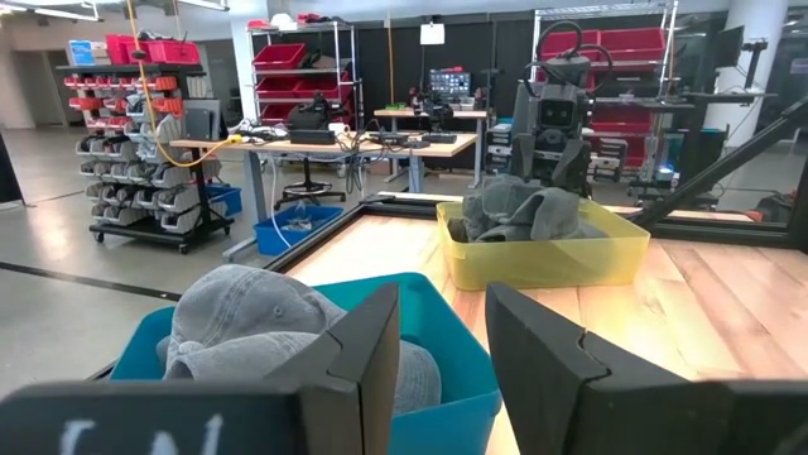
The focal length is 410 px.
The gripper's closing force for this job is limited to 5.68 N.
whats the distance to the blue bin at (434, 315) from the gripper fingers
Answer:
28.3 cm
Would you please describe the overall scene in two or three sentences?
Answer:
Two dark gripper fingers frame a teal bin with a gray cap in it, and a translucent yellow bin of dark fabric items sits further back on a wood-patterned surface. Behind them is a workshop-like room with desks, shelves of red bins, and a rack of small parts bins on the left. Another dark robotic-looking device stands behind the yellow bin.
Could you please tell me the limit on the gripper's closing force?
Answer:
5.68 N
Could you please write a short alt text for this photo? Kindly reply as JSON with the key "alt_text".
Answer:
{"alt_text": "View past a dark gripper's two fingers to a teal bin holding a gray cap and a yellow bin of dark fabric items on a wooden surface, with a workshop behind."}
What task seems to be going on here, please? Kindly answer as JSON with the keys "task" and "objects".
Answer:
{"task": "Apparently picking up or sorting caps and other fabric items between bins", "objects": ["gray cap", "teal bin", "yellow bin", "dark fabric items"]}
